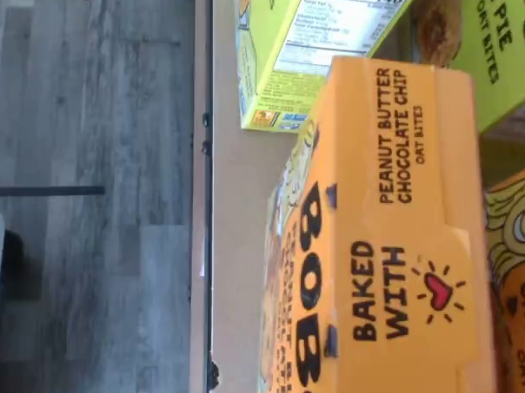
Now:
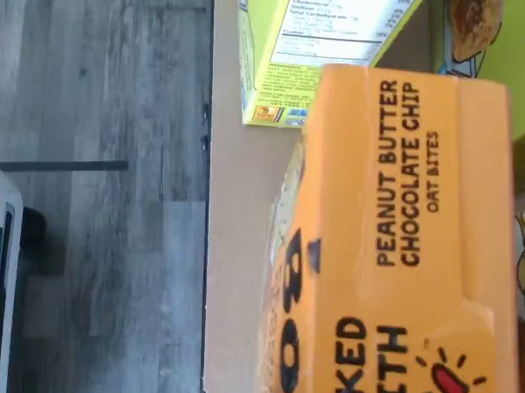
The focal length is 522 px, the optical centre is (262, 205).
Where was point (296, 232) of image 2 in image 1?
[314, 185]
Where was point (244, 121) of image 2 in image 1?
[243, 126]
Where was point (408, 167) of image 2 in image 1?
[400, 131]
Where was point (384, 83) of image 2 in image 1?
[380, 70]
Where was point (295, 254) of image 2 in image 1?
[314, 202]
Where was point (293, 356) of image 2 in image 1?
[314, 279]
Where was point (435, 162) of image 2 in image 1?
[420, 128]
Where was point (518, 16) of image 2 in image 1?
[475, 34]
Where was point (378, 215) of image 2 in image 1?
[379, 166]
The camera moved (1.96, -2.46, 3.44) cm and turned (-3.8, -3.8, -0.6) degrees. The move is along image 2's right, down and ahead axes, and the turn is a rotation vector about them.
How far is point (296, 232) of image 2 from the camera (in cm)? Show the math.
Same point in image 1: (314, 185)
Lens distortion: small
With the camera's turn undone = (314, 185) rotated by (3.8, 3.8, 0.6) degrees = (350, 151)
Disparity in y = 151 - 232 = -81 px
Pixels from centre = 151 - 205 = -54 px
Depth = (focal length × move down - pixels from centre × move ahead) / disparity = (522 × (-2.46) - (-54) × 3.44) / (-81) = (-1284.12 - (-185.76)) / (-81) = -1098.36 / (-81) = 13.6 cm
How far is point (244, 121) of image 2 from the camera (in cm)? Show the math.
Same point in image 1: (243, 126)
Lens distortion: small
With the camera's turn undone = (243, 126) rotated by (3.8, 3.8, 0.6) degrees = (279, 90)
Disparity in x = 279 - 244 = 35 px
Pixels from centre = 279 - 262 = 17 px
Depth = (focal length × move right - pixels from centre × move ahead) / disparity = (522 × 1.96 - 17 × 3.44) / 35 = (1023.12 - 58.48) / 35 = 964.64 / 35 = 27.6 cm
